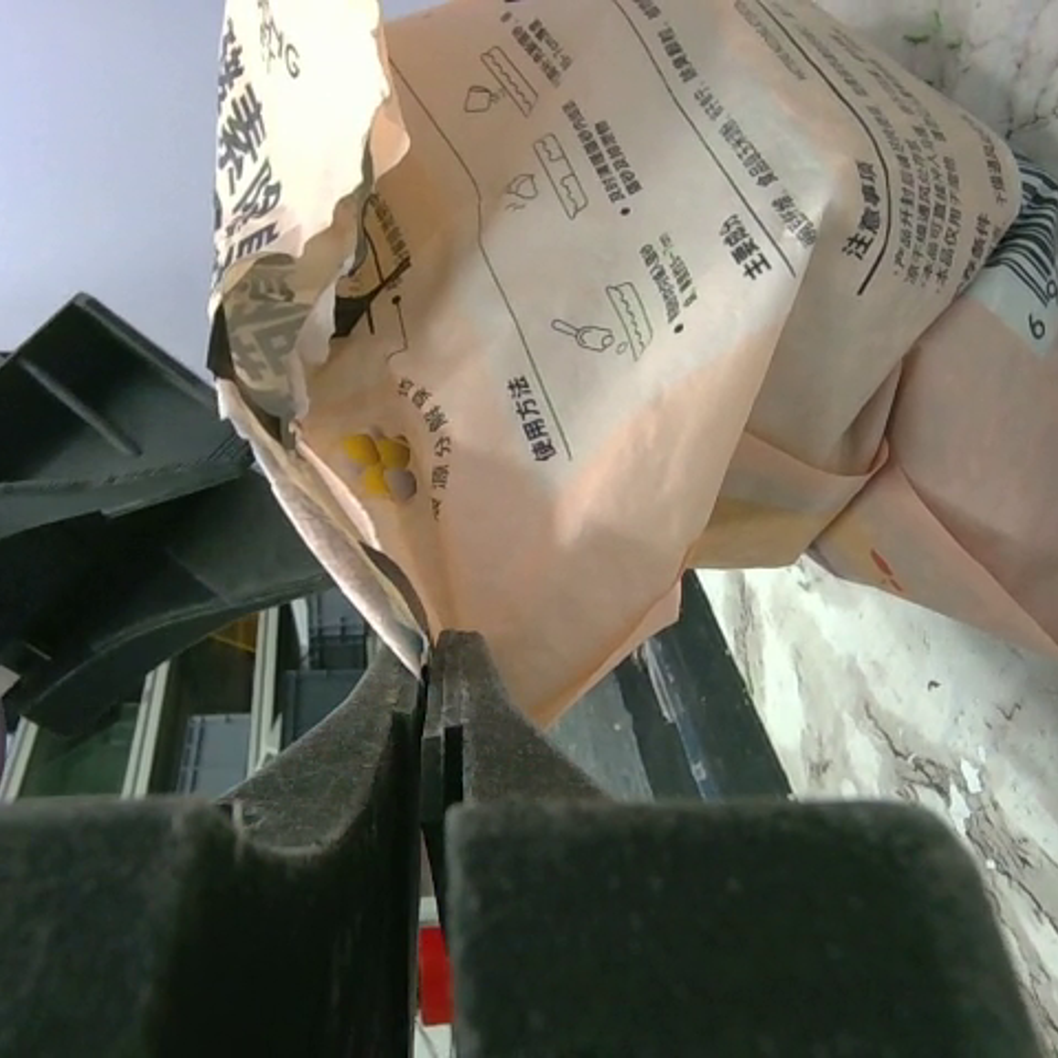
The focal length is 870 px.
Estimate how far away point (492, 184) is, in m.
0.18
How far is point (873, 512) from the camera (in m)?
0.19
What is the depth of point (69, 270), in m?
0.77
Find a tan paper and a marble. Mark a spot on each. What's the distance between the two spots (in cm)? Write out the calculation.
Tan paper: pixel (651, 254), depth ≈ 16.5 cm
Marble: pixel (1048, 759), depth ≈ 18.9 cm
Gap in the image plane ≈ 13.8 cm
Depth gap = 18.9 − 16.5 = 2.4 cm
Total distance = √(gap in the image plane² + depth gap²) = √(13.8² + 2.4²) = 14.0 cm
